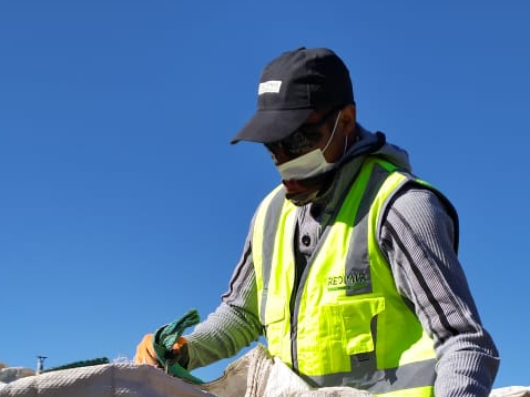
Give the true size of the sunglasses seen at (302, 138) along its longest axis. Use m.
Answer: I'd say 0.164 m.
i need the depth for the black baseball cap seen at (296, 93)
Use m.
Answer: It's 3.391 m away.
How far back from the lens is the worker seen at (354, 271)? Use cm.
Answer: I'd estimate 343.3 cm.
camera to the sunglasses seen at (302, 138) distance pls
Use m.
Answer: Close to 3.440 m.
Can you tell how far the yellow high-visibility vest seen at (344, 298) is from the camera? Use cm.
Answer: It's about 345.2 cm away.
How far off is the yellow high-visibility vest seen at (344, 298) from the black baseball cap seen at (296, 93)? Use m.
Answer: About 0.416 m, straight-line.
